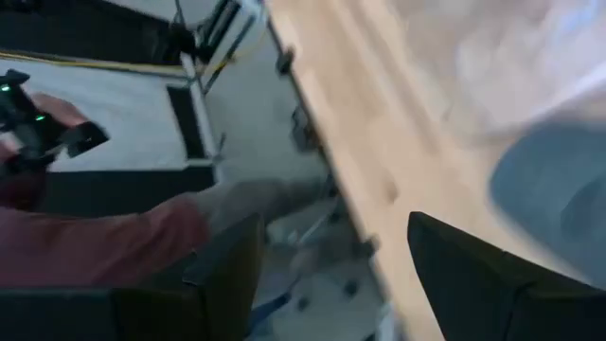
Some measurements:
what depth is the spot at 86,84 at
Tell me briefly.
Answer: About 2219mm from the camera.
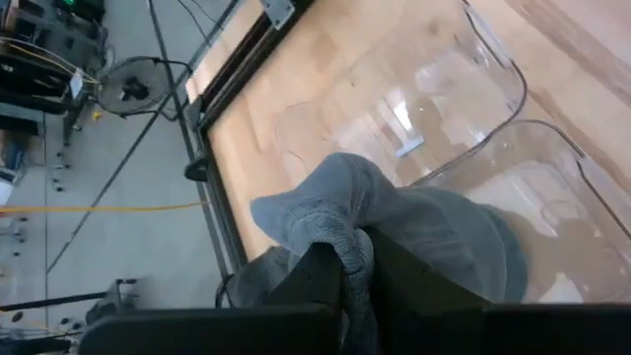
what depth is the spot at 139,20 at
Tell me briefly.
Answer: About 3313mm from the camera.
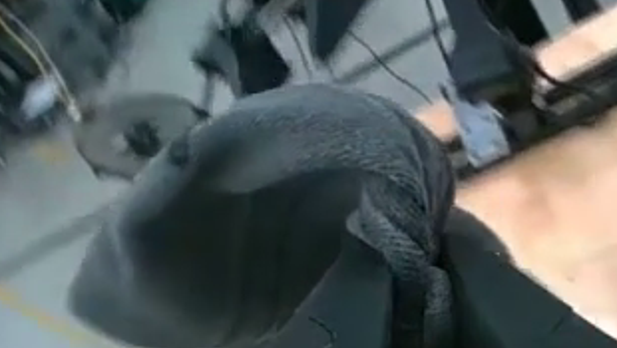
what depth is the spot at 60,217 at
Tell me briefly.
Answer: About 3593mm from the camera.
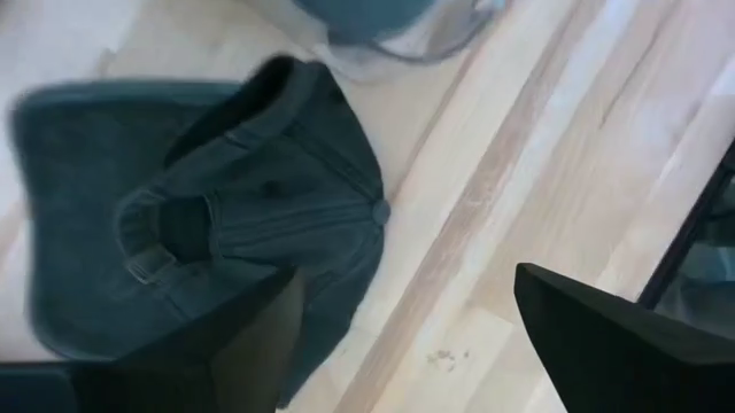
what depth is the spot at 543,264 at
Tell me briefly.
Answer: About 295mm from the camera.
